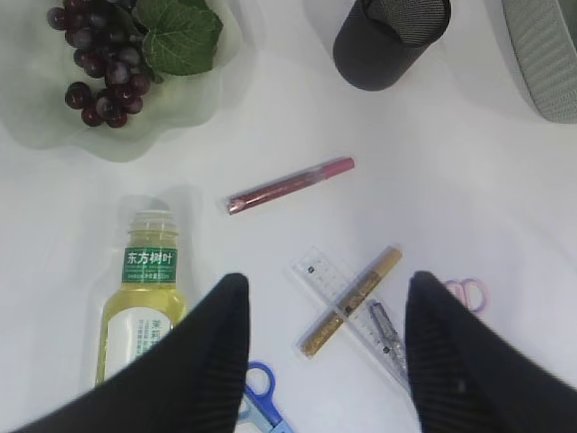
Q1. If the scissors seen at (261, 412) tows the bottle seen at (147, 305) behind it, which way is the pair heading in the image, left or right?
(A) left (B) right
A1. B

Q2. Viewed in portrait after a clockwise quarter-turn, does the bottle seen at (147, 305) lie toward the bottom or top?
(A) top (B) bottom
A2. A

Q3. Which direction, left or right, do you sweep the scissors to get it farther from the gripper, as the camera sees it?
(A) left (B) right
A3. A

